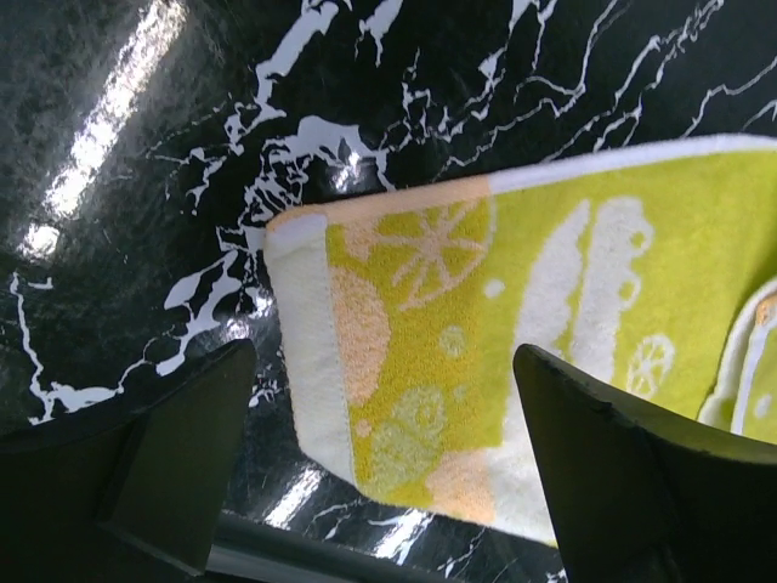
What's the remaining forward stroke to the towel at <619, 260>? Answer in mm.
52 mm
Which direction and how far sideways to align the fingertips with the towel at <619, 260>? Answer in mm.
right: 94 mm
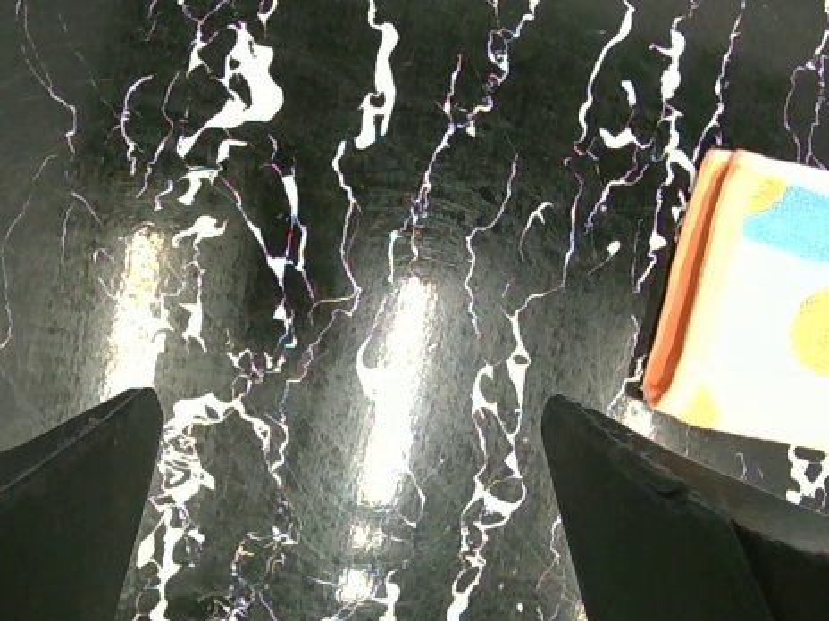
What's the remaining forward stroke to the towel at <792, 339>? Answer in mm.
122 mm
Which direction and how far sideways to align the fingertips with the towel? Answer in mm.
right: 203 mm
